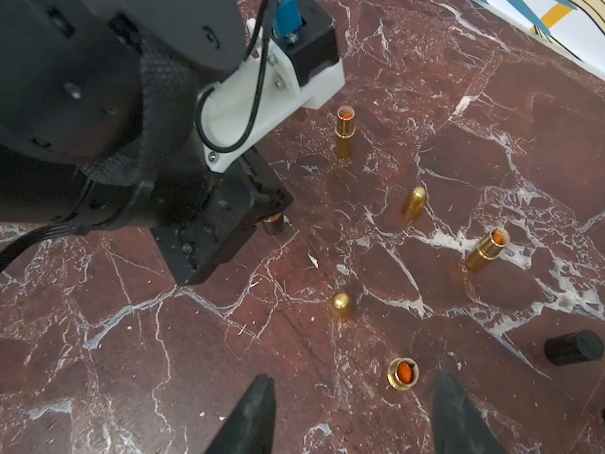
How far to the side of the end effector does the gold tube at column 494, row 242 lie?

11.2 cm right.

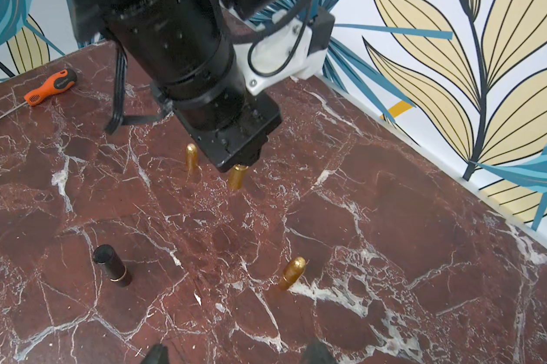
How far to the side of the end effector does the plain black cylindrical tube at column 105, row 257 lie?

12.6 cm left.

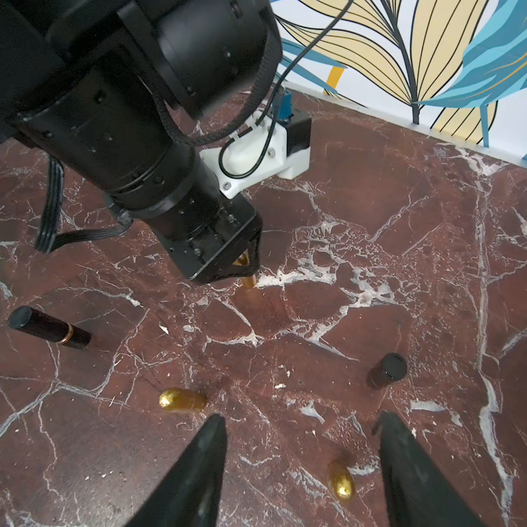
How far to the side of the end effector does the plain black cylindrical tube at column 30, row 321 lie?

24.0 cm left.

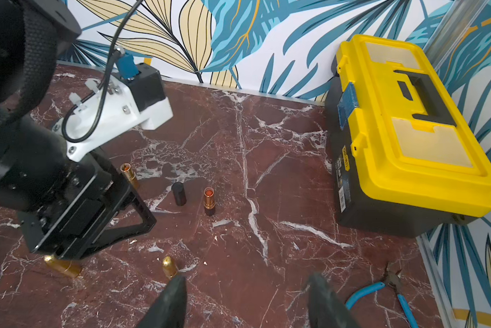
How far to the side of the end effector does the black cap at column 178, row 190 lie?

11.5 cm left.

